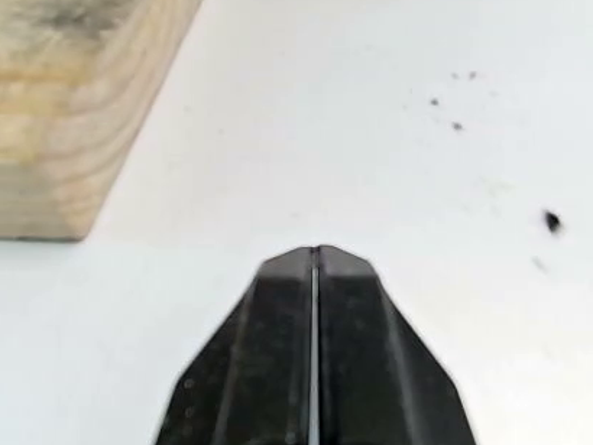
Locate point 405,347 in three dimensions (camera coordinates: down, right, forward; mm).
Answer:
(19, 16, 65)

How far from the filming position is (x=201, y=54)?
0.625ft

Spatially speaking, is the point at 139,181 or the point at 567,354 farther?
the point at 139,181

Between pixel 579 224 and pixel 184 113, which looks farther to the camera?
pixel 184 113

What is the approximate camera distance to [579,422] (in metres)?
0.095

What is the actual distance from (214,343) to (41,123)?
96mm

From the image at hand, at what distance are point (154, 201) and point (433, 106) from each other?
0.102m

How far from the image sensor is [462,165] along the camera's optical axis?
0.465 ft

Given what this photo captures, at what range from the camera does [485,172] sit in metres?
0.139

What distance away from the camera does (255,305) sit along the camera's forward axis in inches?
2.83

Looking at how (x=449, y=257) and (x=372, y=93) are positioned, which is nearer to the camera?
(x=449, y=257)

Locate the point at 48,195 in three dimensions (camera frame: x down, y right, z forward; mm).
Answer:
(-7, -71, 127)

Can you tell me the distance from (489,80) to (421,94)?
0.085 feet

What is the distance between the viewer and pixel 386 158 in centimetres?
14.6

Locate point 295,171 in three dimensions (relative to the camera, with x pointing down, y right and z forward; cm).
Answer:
(-1.7, 0.0, 14.5)

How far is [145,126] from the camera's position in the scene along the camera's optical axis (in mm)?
164

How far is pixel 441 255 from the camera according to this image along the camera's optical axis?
0.123m

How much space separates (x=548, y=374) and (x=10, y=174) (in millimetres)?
148

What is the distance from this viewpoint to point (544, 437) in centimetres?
9.3

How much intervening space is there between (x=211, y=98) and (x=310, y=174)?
0.055 m
